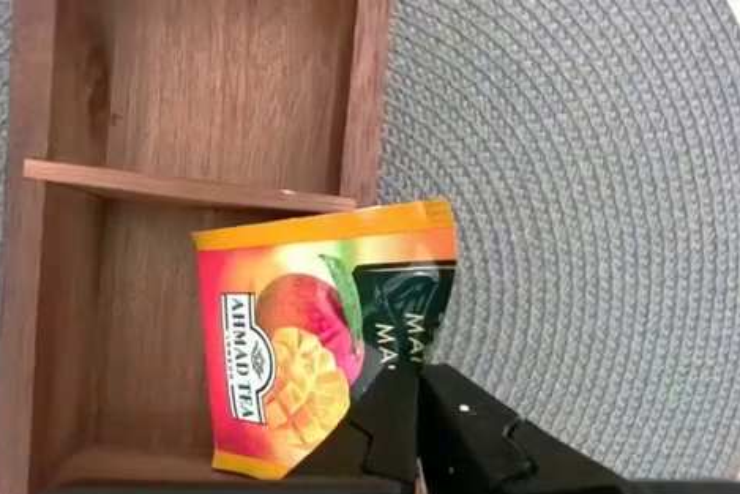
Out of the orange sachet at [319, 366] and the tray at [49, 316], the TCP is closer to the orange sachet.
